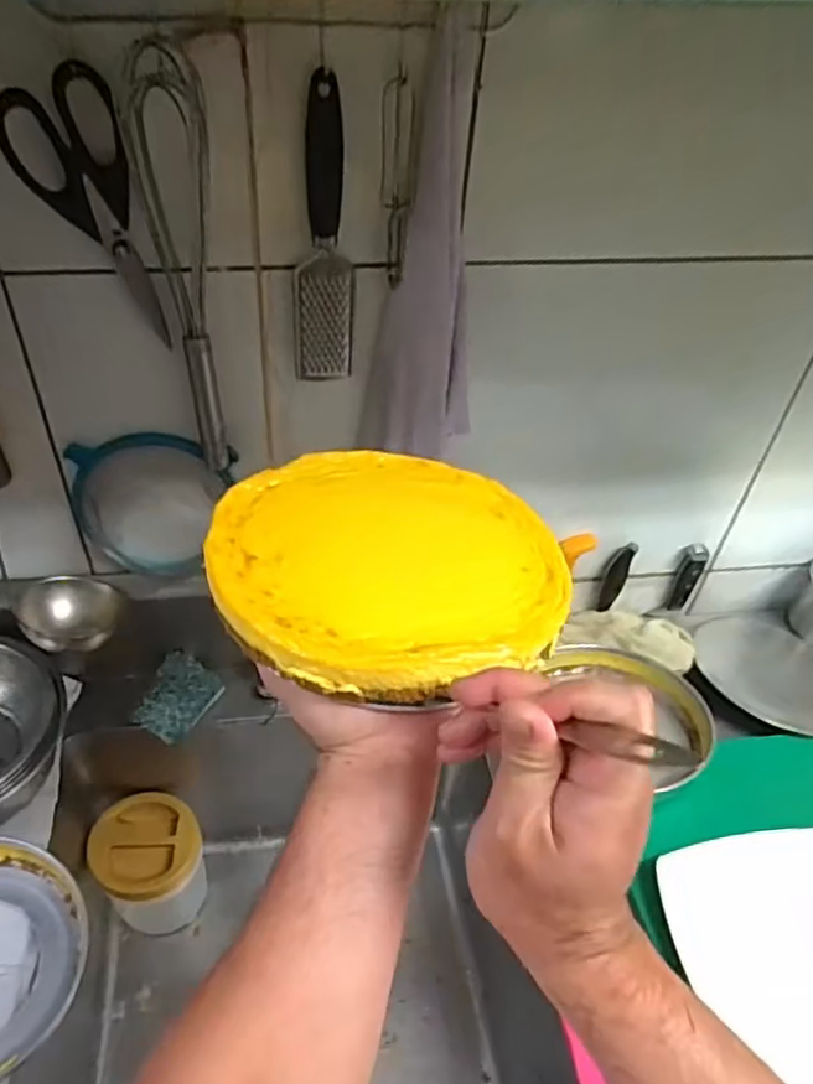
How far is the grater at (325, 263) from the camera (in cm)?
62.6
